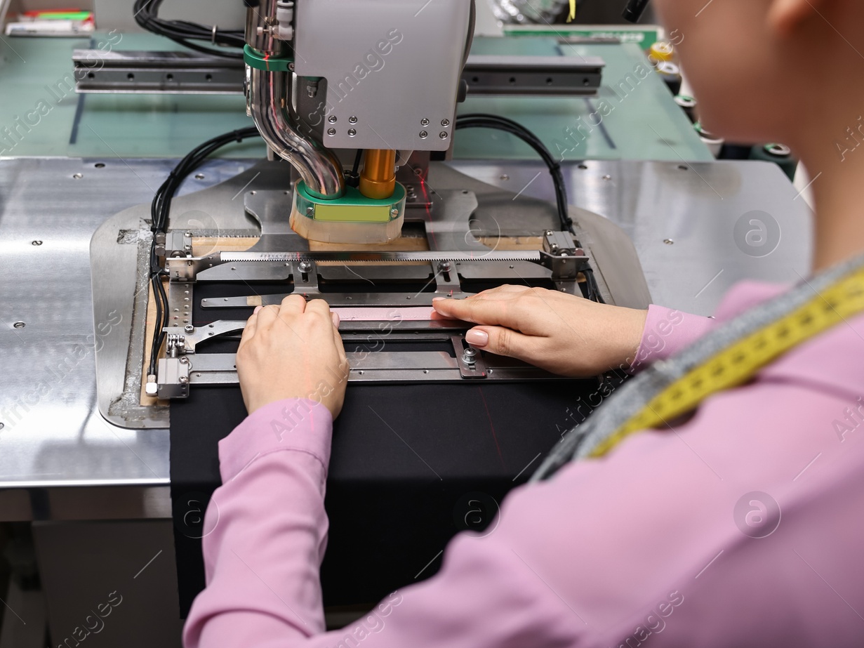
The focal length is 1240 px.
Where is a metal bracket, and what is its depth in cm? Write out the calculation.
Pixel: (229, 72)
Opposite edges: (76, 72), (597, 76)
Apparent size = √((597 - 76)² + (76 - 72)²) = 521 px
True size ≈ 53.0 cm
Depth = focal length · true size / apparent size = 1240 · 53.0 / 521 = 126.1 cm
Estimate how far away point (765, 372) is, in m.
0.579
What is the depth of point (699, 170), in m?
1.178
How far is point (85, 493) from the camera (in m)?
0.870
